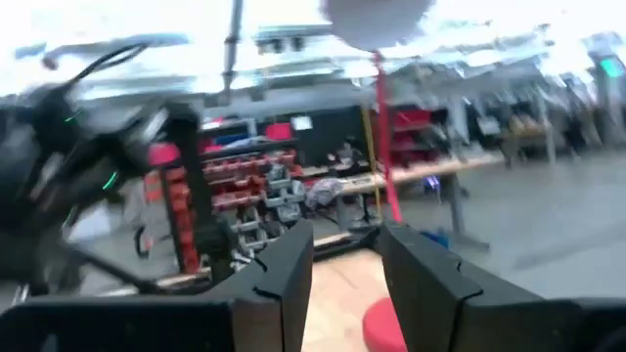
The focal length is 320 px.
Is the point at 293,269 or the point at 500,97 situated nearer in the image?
the point at 293,269

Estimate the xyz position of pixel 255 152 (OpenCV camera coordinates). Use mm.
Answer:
(-434, -189, 2328)

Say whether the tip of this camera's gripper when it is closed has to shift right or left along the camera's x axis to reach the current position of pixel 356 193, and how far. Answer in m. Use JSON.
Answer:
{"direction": "right", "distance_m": 0.309}

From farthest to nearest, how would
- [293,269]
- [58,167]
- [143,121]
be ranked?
[143,121] → [58,167] → [293,269]

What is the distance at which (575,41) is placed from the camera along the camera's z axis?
15.756ft

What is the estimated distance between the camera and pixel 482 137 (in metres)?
5.319

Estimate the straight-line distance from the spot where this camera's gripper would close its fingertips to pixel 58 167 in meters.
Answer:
0.345

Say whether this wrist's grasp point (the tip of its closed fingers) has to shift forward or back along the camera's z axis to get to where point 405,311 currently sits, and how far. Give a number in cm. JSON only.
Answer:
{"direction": "back", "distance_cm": 2.5}

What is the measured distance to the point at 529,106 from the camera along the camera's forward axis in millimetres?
5118

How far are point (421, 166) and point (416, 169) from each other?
0.124m

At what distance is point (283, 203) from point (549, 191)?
374.6cm

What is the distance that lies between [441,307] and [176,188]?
2616mm

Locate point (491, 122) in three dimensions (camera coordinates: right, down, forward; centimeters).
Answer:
(295.5, -92.0, 525.3)

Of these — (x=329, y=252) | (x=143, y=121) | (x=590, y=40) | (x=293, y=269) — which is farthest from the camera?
(x=590, y=40)

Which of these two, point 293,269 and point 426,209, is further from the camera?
point 426,209

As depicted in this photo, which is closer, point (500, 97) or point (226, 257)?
point (226, 257)

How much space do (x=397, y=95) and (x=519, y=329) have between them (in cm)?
556.3

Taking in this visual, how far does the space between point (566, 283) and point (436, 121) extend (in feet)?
10.604

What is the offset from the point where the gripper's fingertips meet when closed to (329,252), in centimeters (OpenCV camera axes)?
(2.5, 16.9, 68.0)

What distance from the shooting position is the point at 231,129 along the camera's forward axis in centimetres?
401.6

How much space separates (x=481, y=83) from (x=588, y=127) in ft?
5.951

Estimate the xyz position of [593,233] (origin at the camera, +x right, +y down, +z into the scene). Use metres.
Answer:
(2.330, 0.464, 2.617)

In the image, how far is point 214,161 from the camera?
226.5 cm

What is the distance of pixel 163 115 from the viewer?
571 mm

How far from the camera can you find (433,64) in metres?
5.141

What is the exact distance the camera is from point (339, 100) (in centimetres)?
491.7

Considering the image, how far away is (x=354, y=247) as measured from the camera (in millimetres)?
806
